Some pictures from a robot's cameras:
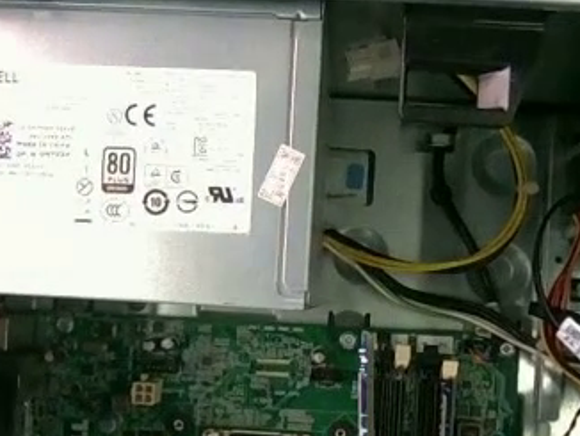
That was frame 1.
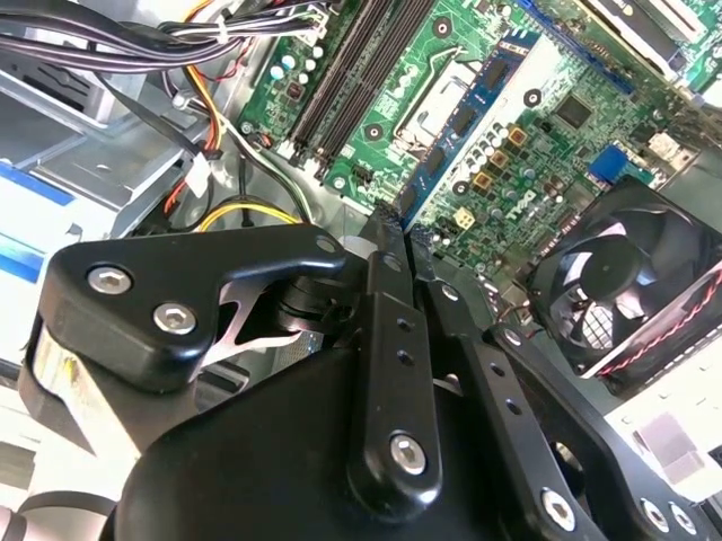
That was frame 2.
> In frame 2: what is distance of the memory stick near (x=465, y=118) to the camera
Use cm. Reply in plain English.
Estimated at 16.1 centimeters.
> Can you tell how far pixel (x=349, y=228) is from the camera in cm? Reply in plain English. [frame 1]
33.4 centimeters from the camera.
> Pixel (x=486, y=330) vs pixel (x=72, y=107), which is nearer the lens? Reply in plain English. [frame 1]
Pixel (x=72, y=107) is closer.
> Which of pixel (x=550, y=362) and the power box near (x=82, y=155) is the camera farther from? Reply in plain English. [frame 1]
The more distant is pixel (x=550, y=362).
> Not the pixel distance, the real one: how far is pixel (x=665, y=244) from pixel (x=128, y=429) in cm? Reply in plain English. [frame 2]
About 24.9 centimeters, straight-line.
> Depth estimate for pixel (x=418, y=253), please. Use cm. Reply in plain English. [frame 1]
It's roughly 33.1 centimeters from the lens.
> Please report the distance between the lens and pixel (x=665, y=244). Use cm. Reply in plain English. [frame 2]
Depth: 22.3 centimeters.
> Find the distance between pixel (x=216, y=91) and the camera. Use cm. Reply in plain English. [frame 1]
Pixel (x=216, y=91) sits about 19.0 centimeters away.
